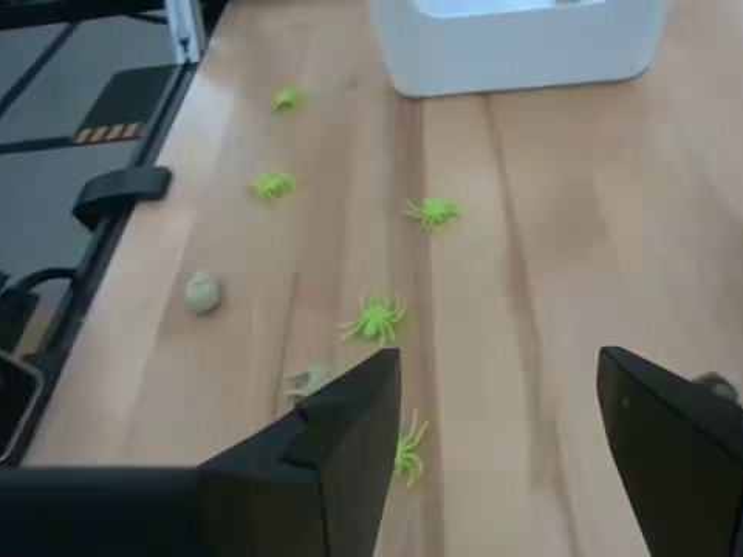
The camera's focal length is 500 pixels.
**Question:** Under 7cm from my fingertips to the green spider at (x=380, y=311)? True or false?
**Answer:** false

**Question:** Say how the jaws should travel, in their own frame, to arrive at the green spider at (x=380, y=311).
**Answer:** left by 4.4cm, down by 4.4cm and forward by 12.6cm

